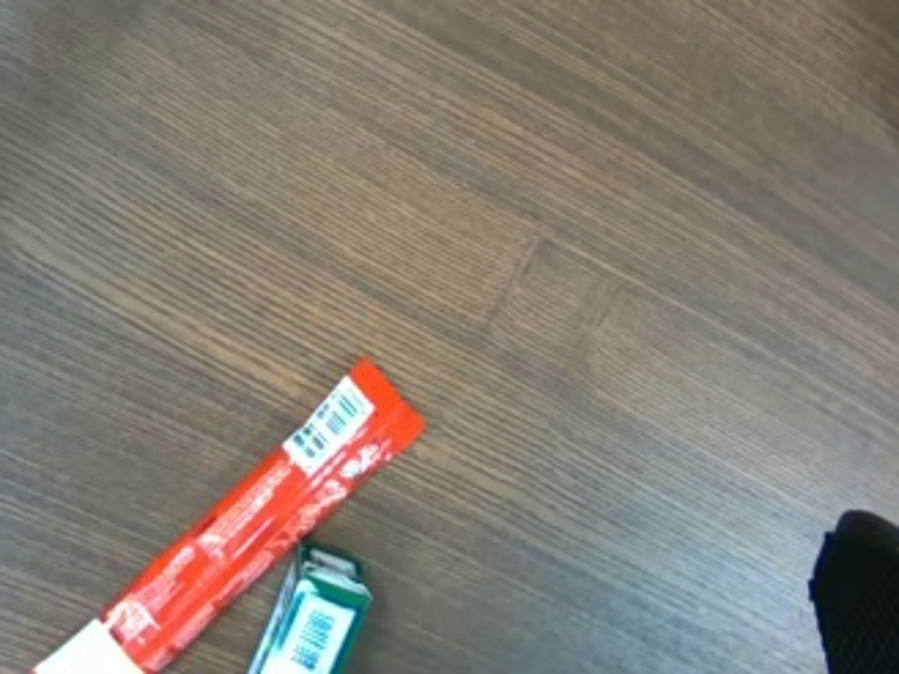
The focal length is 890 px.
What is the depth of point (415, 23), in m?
0.324
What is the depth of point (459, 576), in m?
0.329
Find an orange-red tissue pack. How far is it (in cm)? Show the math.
Position in the image: (363, 426)
Opposite edges: (197, 525), (252, 583)
Size in pixels = sqrt((252 - 197)^2 + (583 - 525)^2) = 80 px
Actual size ≈ 2.7 cm
Distance from the camera = focal length * actual size / size in pixels = 890 * 2.7 / 80 = 30.0 cm
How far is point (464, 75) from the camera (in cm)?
32.8
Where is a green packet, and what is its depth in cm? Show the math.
Position in the image: (327, 598)
Opposite edges: (263, 638), (342, 670)
Size in pixels = sqrt((342 - 263)^2 + (670 - 638)^2) = 85 px
Actual size ≈ 2.7 cm
Distance from the camera = focal length * actual size / size in pixels = 890 * 2.7 / 85 = 28.3 cm
